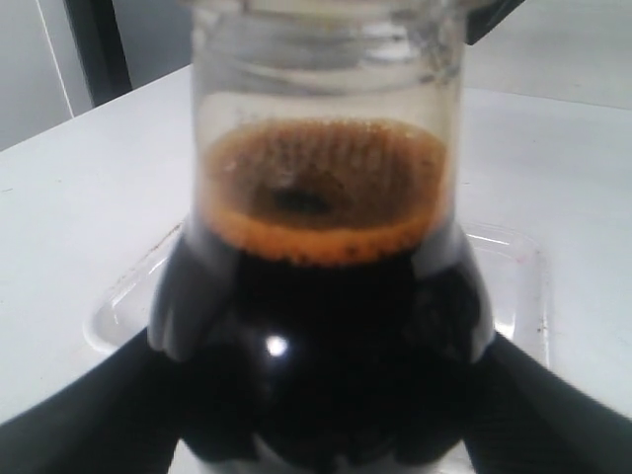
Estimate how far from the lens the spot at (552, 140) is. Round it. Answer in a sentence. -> The z-distance from the camera to the spot at (552, 140) is 0.50 m.
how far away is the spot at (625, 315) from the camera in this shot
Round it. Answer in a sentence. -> In camera coordinates, the spot at (625, 315) has a depth of 0.30 m.
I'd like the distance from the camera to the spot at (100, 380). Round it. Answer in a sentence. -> The estimated depth of the spot at (100, 380) from the camera is 0.08 m.
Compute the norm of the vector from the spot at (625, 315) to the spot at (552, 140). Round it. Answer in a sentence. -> The distance from the spot at (625, 315) to the spot at (552, 140) is 0.25 m.
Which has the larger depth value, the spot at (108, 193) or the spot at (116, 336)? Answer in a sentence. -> Ranking the spot at (108, 193) and the spot at (116, 336) by depth, the farther comes out as the spot at (108, 193).
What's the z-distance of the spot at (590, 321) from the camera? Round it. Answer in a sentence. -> The spot at (590, 321) has a depth from the camera of 0.30 m.
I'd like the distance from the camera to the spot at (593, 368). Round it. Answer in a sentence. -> The spot at (593, 368) lies at roughly 0.27 m from the camera.
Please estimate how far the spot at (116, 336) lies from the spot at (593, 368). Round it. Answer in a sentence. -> Measured point to point, the spot at (116, 336) and the spot at (593, 368) are 0.27 m apart.
